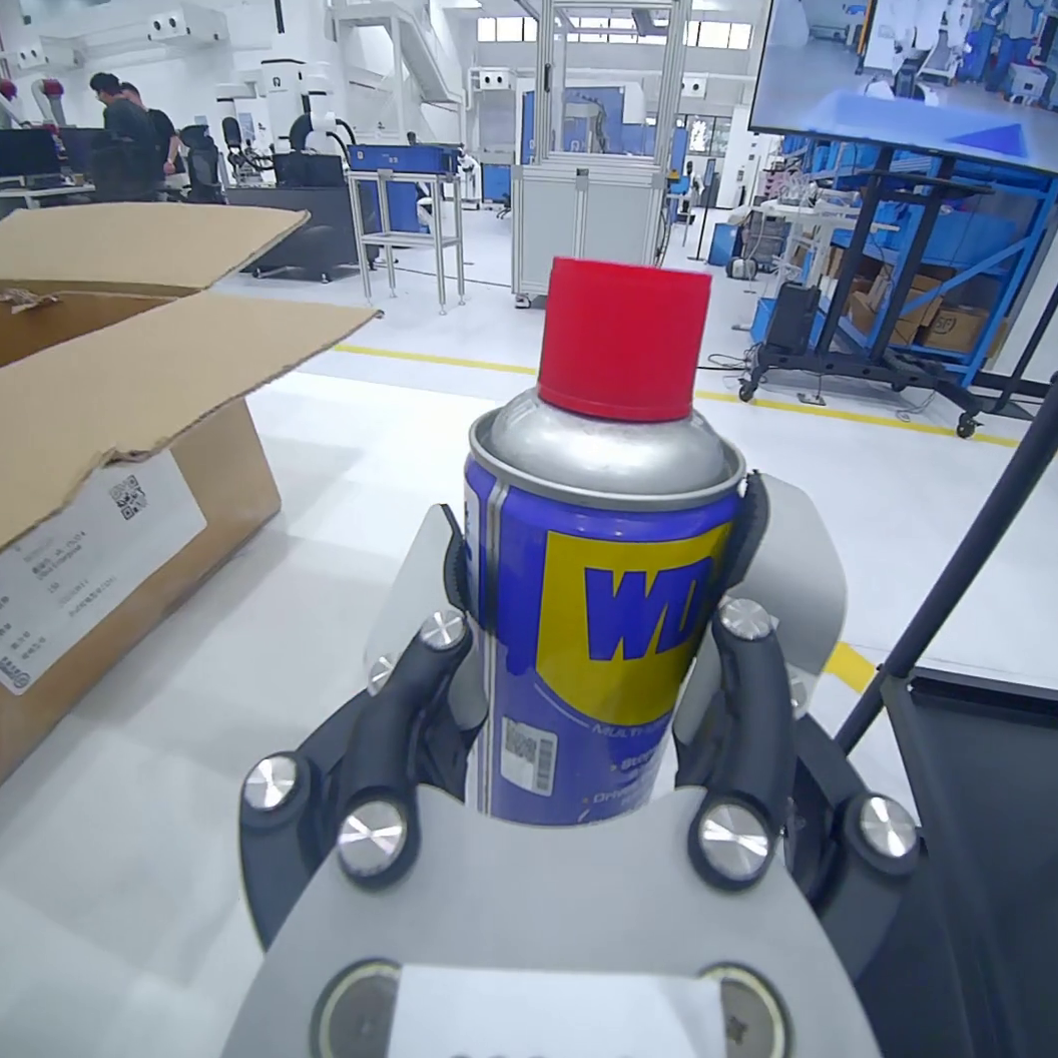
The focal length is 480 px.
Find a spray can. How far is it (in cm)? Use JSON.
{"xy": [602, 490], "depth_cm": 8.6}
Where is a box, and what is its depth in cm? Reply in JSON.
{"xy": [954, 329], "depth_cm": 249.6}
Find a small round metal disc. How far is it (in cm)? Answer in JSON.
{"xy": [887, 825], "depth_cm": 6.3}
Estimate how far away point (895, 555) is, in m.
1.344
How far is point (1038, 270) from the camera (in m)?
2.269
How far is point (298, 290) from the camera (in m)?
3.385
